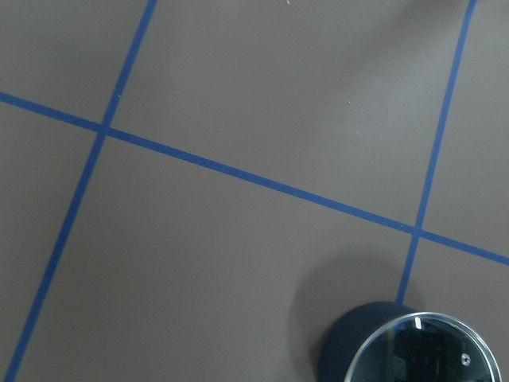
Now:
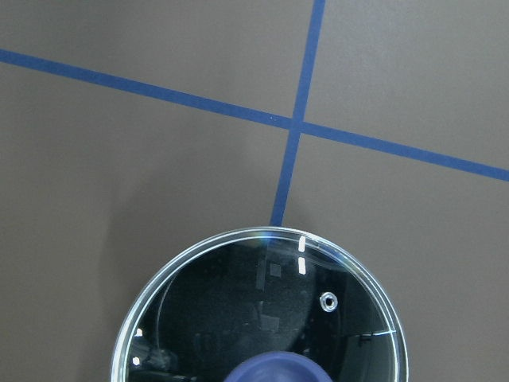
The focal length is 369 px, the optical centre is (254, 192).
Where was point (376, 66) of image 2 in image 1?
[469, 195]
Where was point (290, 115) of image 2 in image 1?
[413, 224]
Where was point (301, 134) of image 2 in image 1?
[420, 238]
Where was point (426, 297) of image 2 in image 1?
[491, 354]
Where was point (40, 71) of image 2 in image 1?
[260, 184]
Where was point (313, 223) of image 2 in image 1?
[426, 299]
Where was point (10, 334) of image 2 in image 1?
[228, 362]
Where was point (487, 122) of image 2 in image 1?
out of view
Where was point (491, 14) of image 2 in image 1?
out of view
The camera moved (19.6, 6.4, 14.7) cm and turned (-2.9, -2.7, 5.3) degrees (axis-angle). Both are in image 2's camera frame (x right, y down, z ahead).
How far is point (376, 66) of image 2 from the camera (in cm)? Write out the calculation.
In image 1: (469, 195)
Lens distortion: small
Without the rotation = (469, 195) rotated by (2.9, 2.7, -5.3) degrees = (492, 155)
Disparity in x = 492 - 376 = 116 px
Pixels from centre = 492 - 254 = 238 px
Depth = (focal length * move right - pixels from centre * move ahead) / disparity = (369 * 19.6 - 238 * 14.7) / 116 = (7232.4 - 3498.6) / 116 = 3733.8 / 116 = 32.2 cm
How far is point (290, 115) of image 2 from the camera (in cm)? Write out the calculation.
In image 1: (413, 224)
Lens distortion: small
Without the rotation = (413, 224) rotated by (2.9, 2.7, -5.3) degrees = (435, 190)
Disparity in x = 435 - 290 = 145 px
Pixels from centre = 435 - 254 = 181 px
Depth = (focal length * move right - pixels from centre * move ahead) / disparity = (369 * 19.6 - 181 * 14.7) / 145 = (7232.4 - 2660.7) / 145 = 4571.7 / 145 = 31.5 cm
